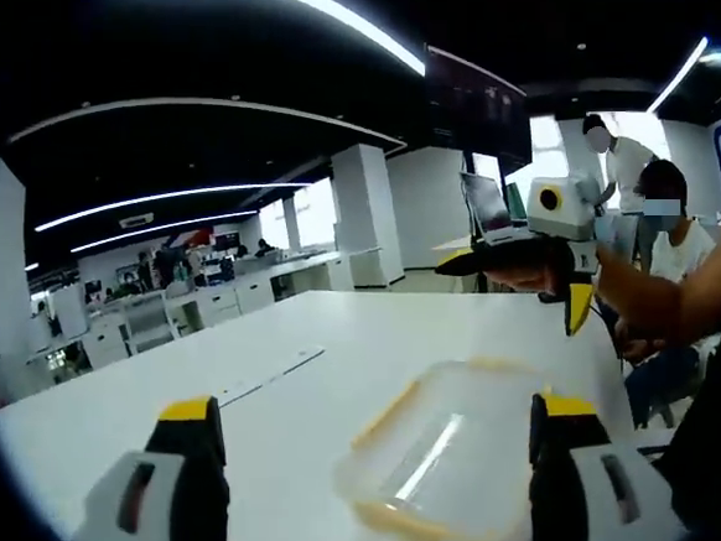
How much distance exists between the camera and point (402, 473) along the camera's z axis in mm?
205

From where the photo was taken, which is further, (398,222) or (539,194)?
(398,222)

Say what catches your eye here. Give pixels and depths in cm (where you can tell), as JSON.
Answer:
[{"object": "thin pale strip", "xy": [269, 373], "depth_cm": 47.8}, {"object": "white table", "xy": [305, 342], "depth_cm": 62.0}, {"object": "clear plastic storage box", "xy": [447, 461]}]

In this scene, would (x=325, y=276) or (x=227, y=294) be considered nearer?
(x=227, y=294)

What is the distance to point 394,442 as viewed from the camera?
0.835ft

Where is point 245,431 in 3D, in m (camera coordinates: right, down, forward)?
(-0.170, 0.230, 0.300)

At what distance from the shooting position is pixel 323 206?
221.74 inches

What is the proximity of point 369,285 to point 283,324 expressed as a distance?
3859 millimetres

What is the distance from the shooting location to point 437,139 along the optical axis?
2.356ft

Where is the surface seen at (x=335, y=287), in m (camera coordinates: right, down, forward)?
(-0.311, 0.211, 3.187)

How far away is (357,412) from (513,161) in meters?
1.08

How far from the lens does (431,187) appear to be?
472.0cm

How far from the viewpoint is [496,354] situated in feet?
1.28

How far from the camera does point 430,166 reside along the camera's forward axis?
4.65m

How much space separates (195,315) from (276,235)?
4575 mm

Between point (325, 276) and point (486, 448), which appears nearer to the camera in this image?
point (486, 448)

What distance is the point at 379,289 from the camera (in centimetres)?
446.5

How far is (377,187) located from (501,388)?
14.671 ft
